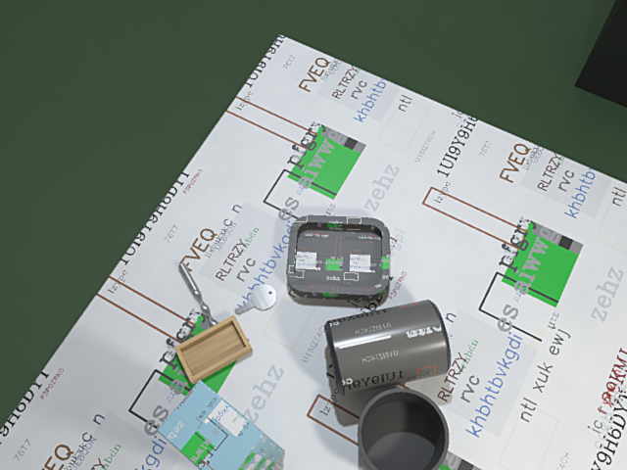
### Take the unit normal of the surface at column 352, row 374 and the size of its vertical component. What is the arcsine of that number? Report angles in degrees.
50

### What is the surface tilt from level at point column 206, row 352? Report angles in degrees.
0

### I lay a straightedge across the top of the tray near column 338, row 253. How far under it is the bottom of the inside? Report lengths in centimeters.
1.4

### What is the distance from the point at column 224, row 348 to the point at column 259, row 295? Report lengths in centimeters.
6.7

